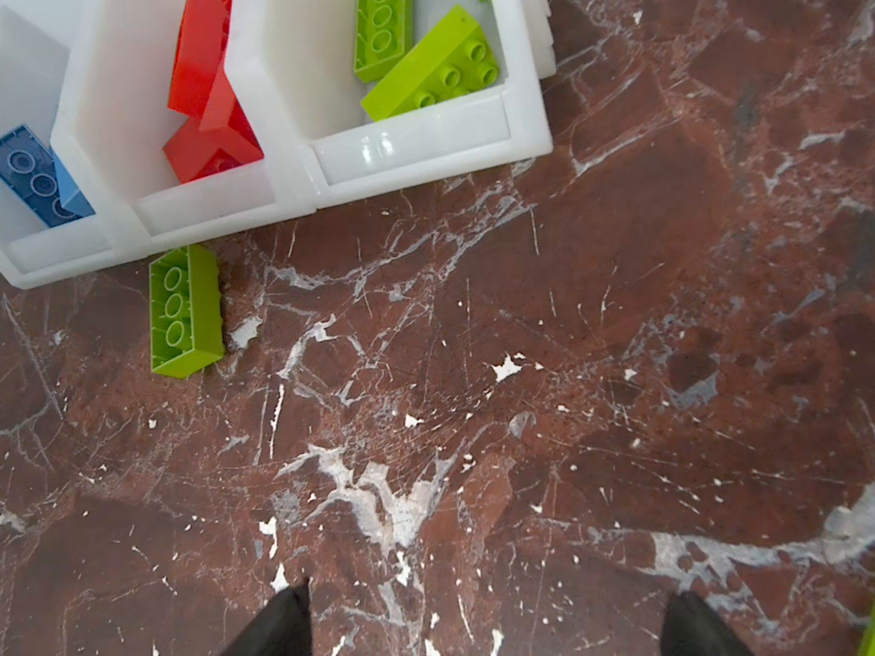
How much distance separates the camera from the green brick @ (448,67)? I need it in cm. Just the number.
24.2

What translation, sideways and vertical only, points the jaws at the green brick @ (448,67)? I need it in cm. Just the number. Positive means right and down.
-1.0, -7.4

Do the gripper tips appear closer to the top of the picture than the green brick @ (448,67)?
no

